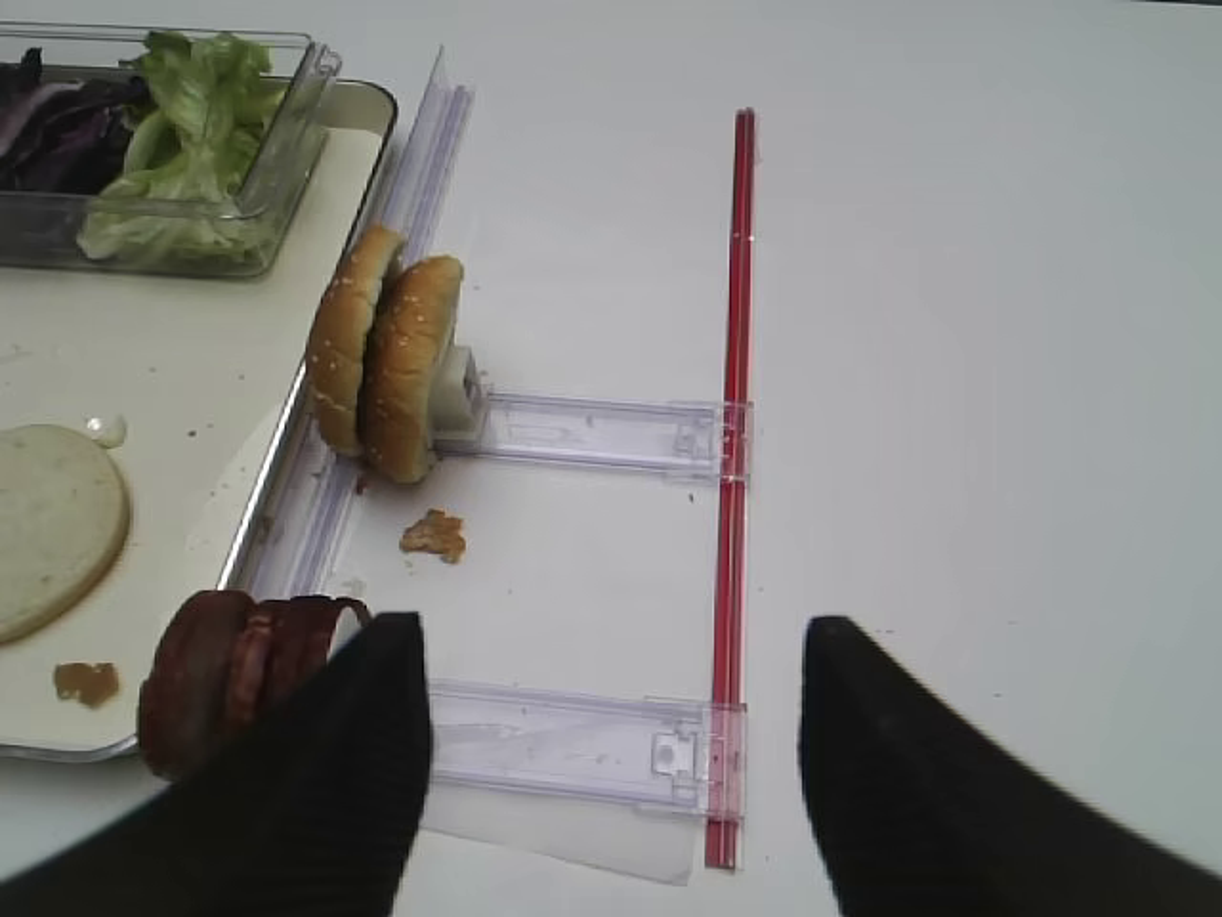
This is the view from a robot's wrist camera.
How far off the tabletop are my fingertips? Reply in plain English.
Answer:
To bring its tips level with the tabletop, the hand must descend 0.216 m.
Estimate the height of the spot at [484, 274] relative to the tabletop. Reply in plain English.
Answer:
The spot at [484, 274] is 0.000 m above the tabletop.
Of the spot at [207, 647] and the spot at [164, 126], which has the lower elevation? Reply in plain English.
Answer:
Of the spot at [207, 647] and the spot at [164, 126], the spot at [164, 126] is lower.
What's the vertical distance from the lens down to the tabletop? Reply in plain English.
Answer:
The lens's height over the tabletop is 0.332 m.
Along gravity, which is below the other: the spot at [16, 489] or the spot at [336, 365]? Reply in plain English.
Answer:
The one that's lower is the spot at [16, 489].
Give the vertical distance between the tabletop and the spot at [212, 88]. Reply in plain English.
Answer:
Relative to the tabletop, the height of the spot at [212, 88] is 0.053 m.
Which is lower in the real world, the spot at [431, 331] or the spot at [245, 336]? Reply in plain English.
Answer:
The one that's lower is the spot at [245, 336].
